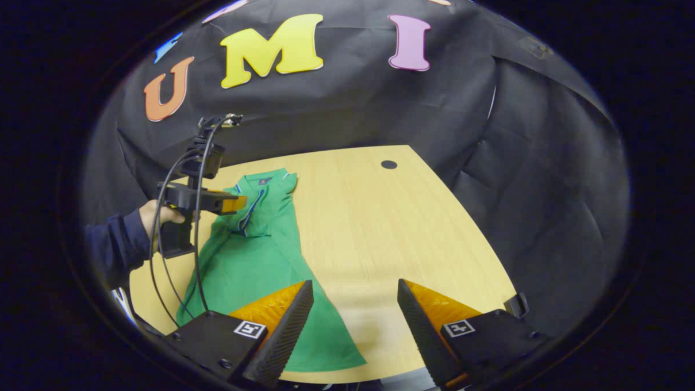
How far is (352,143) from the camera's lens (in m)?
0.690

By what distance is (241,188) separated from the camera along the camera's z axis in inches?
20.10

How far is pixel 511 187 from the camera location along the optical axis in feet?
1.957

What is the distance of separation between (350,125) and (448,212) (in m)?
0.465

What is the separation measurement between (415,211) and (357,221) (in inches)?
5.67

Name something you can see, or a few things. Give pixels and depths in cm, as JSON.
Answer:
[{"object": "table", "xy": [387, 222], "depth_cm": 39.5}]

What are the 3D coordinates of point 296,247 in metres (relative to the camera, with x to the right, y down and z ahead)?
(-0.102, 0.115, 0.343)

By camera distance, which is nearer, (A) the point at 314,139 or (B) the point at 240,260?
(B) the point at 240,260

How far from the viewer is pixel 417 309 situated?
88 millimetres

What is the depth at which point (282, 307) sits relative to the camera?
0.093 metres

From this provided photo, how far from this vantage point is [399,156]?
65.6 cm

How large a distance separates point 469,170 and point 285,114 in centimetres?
88.7

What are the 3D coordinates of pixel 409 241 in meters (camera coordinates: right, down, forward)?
(0.124, 0.105, 0.350)

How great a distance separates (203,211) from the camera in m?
0.437

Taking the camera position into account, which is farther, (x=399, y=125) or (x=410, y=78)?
(x=399, y=125)

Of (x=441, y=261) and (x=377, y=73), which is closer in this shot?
(x=441, y=261)

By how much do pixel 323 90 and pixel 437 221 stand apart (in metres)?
0.552

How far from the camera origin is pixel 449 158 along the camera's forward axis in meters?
0.762
